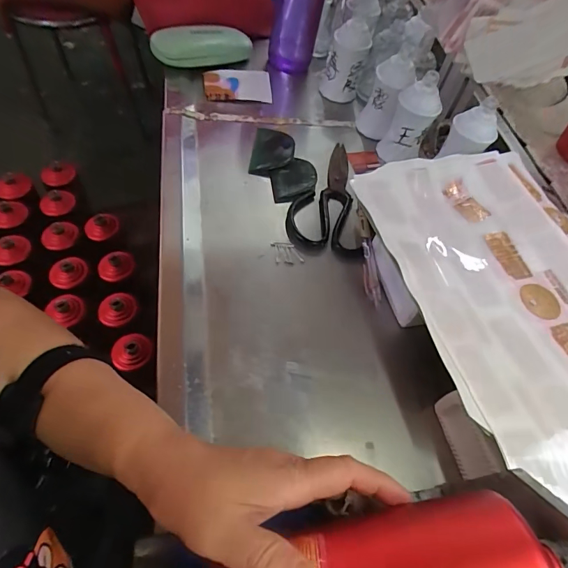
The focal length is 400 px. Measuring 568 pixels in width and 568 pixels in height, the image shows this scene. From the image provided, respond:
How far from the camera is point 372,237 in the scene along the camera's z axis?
45.7 cm

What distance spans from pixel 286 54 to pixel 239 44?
0.083 m

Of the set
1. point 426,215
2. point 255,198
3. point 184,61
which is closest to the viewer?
point 426,215

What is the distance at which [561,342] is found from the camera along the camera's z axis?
371mm

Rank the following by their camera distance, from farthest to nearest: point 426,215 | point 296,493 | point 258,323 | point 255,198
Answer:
point 255,198 → point 426,215 → point 258,323 → point 296,493

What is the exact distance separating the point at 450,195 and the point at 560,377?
0.221 m

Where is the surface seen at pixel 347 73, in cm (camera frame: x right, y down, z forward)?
(9.2, -30.4, 58.5)

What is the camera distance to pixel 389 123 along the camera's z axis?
0.551 meters

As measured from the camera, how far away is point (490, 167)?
486 mm

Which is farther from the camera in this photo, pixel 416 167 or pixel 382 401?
pixel 416 167

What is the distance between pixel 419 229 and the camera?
0.428 metres

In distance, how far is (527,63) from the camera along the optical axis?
0.440 m

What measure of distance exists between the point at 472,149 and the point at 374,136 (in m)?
0.140

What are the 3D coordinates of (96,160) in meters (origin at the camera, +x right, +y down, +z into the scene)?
(-0.629, -0.416, 1.359)

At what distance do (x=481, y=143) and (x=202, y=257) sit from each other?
36.4cm

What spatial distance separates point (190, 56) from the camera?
1.895ft

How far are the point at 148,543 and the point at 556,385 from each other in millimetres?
334

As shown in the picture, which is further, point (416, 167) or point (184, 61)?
point (184, 61)

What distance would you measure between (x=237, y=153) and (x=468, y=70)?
28.8cm

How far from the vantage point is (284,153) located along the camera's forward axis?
0.518 metres

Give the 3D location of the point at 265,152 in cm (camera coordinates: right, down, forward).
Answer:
(-2.4, -16.9, 52.0)

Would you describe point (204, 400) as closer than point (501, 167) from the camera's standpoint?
Yes

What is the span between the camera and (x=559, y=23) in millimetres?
400
